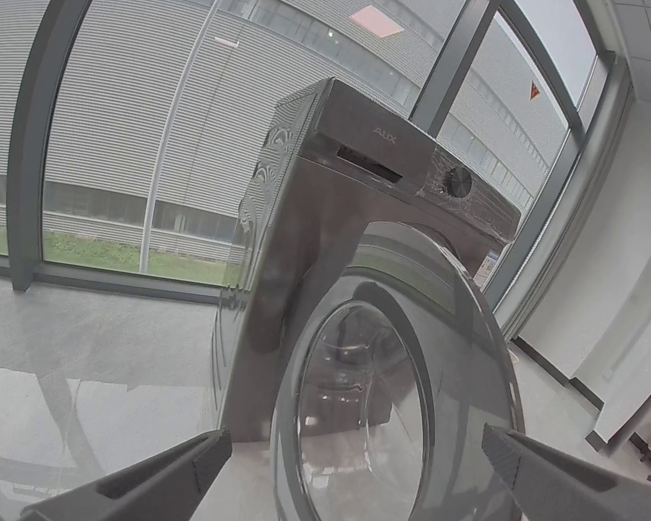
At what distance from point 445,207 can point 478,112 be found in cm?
121.1

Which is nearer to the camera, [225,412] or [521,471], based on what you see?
[521,471]

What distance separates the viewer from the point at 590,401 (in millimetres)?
1639

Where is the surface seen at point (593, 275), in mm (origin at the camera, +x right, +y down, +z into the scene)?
(2443, 62, 1779)

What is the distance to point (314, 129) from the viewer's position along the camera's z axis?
35.6cm

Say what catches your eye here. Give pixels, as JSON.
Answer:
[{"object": "door", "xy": [393, 437]}]

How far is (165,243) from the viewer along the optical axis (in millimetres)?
1055

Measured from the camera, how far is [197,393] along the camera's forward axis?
2.369 ft

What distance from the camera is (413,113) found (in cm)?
118.9

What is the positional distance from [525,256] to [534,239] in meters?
0.16

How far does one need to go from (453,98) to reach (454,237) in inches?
36.20

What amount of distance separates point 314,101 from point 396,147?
143mm

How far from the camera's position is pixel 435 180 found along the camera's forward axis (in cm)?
45.5

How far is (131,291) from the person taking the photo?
0.99m

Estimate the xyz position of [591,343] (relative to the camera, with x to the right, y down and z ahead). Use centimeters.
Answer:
(240.5, 68.7, 168.7)

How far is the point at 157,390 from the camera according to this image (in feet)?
2.21

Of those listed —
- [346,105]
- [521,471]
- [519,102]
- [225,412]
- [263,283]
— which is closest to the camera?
[521,471]

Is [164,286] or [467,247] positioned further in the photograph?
[164,286]
